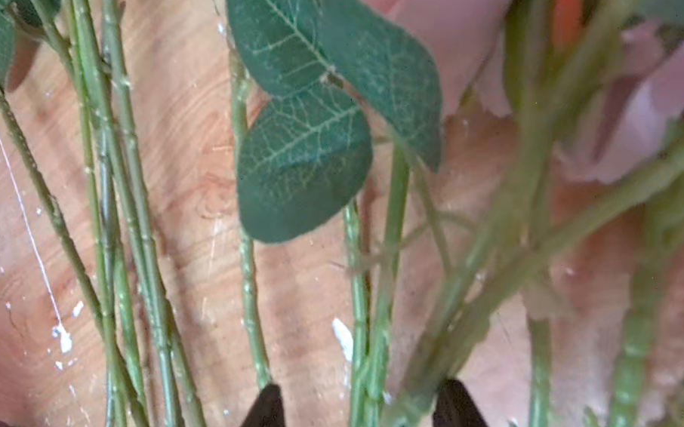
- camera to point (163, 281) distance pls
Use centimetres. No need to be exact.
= 21
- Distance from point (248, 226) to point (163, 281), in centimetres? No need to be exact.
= 11
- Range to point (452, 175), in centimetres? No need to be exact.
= 13
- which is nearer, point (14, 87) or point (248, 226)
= point (248, 226)
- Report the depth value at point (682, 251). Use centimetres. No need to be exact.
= 11
